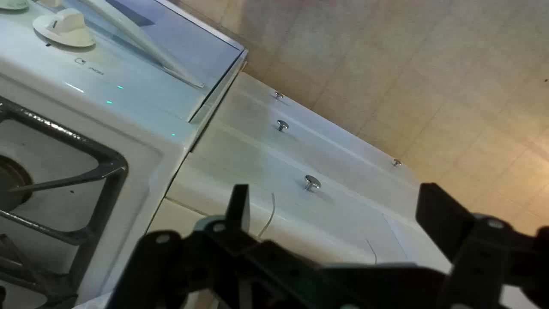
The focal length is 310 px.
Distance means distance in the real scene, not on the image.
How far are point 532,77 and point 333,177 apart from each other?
1070 millimetres

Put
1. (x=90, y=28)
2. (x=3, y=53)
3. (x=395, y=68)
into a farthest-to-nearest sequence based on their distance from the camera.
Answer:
1. (x=395, y=68)
2. (x=90, y=28)
3. (x=3, y=53)

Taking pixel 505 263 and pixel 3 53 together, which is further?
pixel 3 53

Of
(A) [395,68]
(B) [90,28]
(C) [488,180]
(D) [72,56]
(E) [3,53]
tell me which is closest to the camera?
(E) [3,53]

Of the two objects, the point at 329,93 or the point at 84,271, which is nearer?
the point at 84,271

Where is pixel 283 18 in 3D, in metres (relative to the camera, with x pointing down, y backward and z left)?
(-0.477, -1.081, -0.024)

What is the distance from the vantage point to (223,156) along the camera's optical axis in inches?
16.87

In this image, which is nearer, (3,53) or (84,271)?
(3,53)

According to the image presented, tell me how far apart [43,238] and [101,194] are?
13.2 cm

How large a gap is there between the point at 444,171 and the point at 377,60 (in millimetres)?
585

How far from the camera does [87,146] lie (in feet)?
1.09

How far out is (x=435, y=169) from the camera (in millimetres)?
1349

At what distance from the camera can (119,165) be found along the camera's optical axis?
1.119 ft

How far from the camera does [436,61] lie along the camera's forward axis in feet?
3.75

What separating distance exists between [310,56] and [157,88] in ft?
2.76

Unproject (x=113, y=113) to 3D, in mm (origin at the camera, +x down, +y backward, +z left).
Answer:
(-44, -321, 167)

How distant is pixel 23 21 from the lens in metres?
0.34

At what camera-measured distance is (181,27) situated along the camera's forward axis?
0.67 meters

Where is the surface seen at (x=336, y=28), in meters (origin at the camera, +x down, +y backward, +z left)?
(-0.447, -1.092, -0.209)

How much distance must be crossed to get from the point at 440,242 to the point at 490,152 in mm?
1438

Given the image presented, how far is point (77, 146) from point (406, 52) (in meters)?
1.10

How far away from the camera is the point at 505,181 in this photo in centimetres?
138.5

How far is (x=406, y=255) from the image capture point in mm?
478
